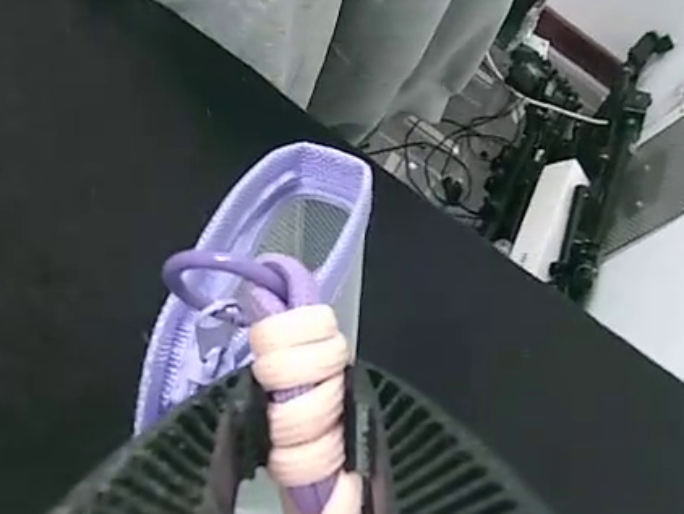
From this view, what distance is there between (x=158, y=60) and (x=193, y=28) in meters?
0.037

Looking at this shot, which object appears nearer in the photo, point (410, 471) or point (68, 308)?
point (410, 471)

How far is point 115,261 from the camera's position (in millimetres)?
376

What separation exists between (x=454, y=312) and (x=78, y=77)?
0.838 feet

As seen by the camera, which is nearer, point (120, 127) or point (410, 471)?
point (410, 471)

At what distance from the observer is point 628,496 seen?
0.440 metres

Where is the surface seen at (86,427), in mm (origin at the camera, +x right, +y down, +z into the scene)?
(-117, 78, 339)

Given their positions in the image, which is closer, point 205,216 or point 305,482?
point 305,482

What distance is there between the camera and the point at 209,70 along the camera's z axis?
446 mm

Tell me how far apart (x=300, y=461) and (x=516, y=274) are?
1.220ft

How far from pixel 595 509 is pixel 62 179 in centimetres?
35.1

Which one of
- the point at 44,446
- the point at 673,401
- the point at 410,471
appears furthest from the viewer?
the point at 673,401

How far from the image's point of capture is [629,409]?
46.7cm

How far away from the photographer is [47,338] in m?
0.349

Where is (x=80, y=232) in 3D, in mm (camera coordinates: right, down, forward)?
(-132, -12, 375)

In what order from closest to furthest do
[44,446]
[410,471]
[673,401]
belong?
[410,471]
[44,446]
[673,401]

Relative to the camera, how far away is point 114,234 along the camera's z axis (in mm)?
381

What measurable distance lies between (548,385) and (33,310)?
29.6cm

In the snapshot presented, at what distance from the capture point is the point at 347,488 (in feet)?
0.423

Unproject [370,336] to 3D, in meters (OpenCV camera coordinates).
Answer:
(0.016, 0.046, 0.420)

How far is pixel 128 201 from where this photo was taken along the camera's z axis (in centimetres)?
39.1

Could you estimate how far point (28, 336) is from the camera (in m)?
0.346

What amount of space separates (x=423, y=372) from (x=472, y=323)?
0.161ft
